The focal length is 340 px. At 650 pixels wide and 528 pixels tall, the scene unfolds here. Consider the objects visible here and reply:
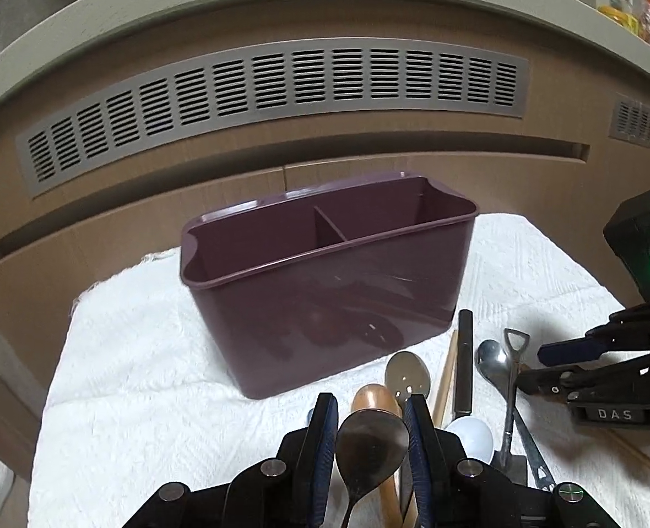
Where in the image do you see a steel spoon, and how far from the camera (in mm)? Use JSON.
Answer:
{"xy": [368, 445], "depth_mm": 109}

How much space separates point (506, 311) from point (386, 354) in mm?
119

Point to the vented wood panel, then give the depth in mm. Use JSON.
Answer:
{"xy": [280, 90], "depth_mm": 293}

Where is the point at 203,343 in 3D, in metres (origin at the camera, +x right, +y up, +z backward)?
(-0.103, -0.063, -0.265)

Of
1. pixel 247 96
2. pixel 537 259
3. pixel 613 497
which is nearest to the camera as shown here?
pixel 613 497

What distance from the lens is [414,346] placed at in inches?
9.70

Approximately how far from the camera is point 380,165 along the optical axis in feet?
1.167

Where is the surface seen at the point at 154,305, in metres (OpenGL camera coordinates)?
(-0.173, -0.036, -0.310)

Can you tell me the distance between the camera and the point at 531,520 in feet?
0.165

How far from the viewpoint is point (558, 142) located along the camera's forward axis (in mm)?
367

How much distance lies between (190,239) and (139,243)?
0.192 m

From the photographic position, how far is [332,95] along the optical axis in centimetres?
30.3

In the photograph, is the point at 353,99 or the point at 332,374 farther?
the point at 353,99

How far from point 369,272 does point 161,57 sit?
0.916ft

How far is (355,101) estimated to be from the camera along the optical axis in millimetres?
310

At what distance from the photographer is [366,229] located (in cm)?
26.1

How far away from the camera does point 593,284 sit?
0.281 metres

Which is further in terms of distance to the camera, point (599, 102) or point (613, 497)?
point (599, 102)

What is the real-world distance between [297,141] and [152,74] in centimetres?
16.6
